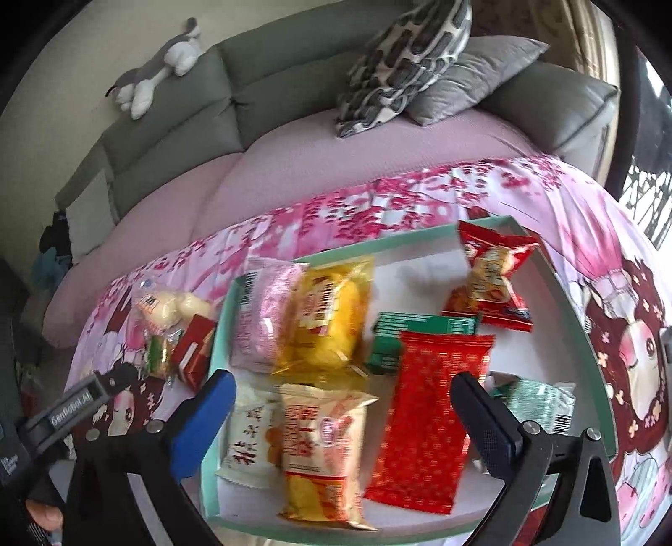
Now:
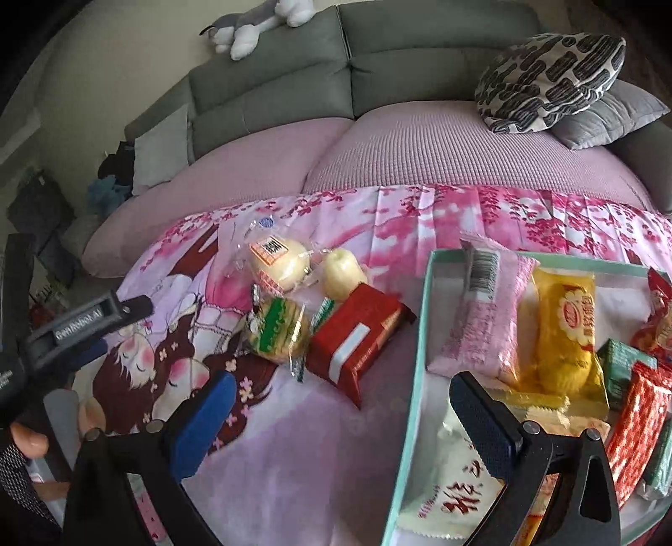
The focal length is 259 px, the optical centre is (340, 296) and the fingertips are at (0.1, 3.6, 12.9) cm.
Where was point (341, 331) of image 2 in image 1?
[183, 350]
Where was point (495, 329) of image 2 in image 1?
[252, 329]
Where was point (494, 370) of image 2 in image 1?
[261, 358]
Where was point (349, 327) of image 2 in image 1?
[187, 346]
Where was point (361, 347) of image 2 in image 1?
[192, 358]
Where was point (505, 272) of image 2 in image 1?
[259, 285]
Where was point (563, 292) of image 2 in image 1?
[312, 286]
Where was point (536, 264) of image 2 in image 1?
[300, 267]
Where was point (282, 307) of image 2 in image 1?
[156, 341]
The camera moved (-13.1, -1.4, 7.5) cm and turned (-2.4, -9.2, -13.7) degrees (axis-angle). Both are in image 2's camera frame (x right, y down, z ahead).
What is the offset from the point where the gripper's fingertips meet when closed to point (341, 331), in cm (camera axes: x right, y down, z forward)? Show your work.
Same point in image 1: (183, 350)
Lens distortion: too large to triangulate
Estimated depth: about 17.5 cm
Right of the camera = (x - centre x) * depth / focal length = (341 - 340) * 17.5 / 259 = 0.1 cm
Down from the camera = (y - centre y) * depth / focal length = (331 - 296) * 17.5 / 259 = 2.4 cm
Offset = (right, down, depth) - fingertips = (0.1, 2.4, 17.5) - (0.1, 3.6, 12.9) = (0.0, -1.2, 4.6) cm
Between the fingers? no
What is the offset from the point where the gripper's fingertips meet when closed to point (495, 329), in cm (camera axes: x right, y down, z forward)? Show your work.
Same point in image 1: (252, 329)
Lens distortion: too large to triangulate
Estimated depth: about 12.9 cm
Right of the camera: about 8.9 cm
Down from the camera: about 1.9 cm
Offset = (right, down, depth) - fingertips = (8.9, 1.9, 12.9) - (0.1, 3.6, 12.9) = (8.8, -1.7, 0.0) cm
Between the fingers? no
